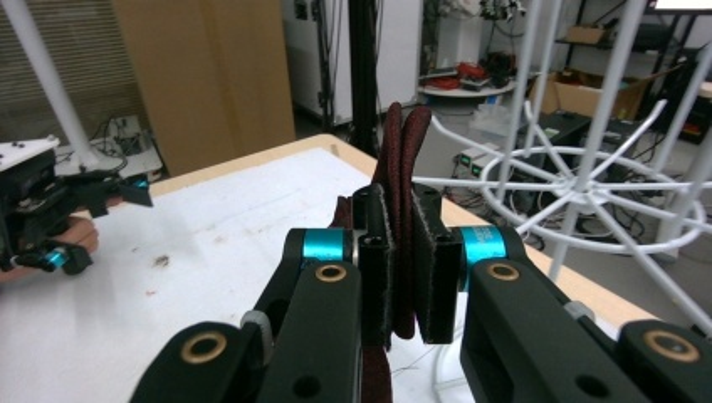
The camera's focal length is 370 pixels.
Comparing the point at [561, 42] and the point at [24, 245], the smaller distance from the camera belongs to the point at [24, 245].
The camera is separated from the point at [267, 61] by 7 feet.
The camera is separated from the point at [398, 62] by 8 feet.
